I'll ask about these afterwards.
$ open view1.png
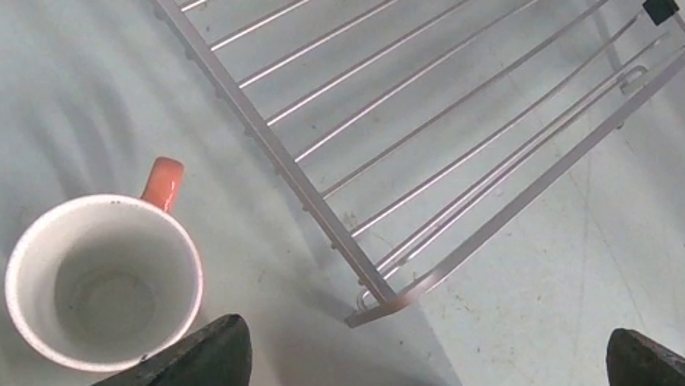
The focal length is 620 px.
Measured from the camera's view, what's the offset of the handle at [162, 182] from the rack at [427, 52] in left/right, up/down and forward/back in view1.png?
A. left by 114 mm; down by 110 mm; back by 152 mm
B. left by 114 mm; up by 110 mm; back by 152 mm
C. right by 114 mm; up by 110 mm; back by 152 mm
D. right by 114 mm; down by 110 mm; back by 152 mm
A
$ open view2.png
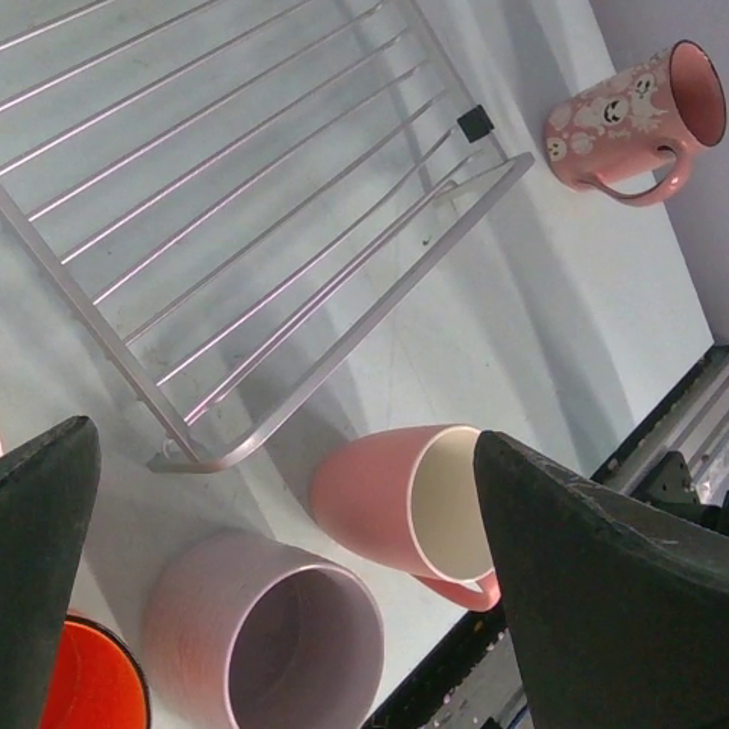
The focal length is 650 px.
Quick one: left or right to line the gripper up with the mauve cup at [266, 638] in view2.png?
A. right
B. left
B
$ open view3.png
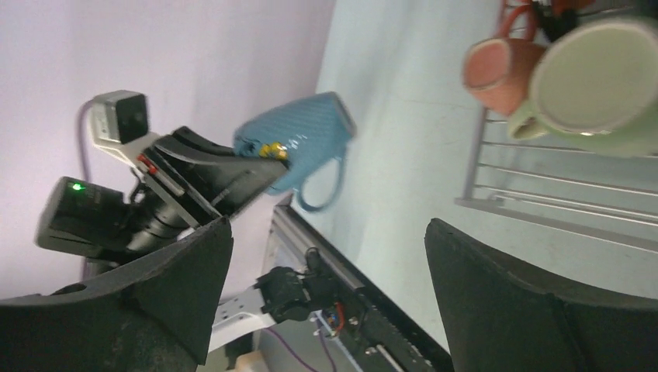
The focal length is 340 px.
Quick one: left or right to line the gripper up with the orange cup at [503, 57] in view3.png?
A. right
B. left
A
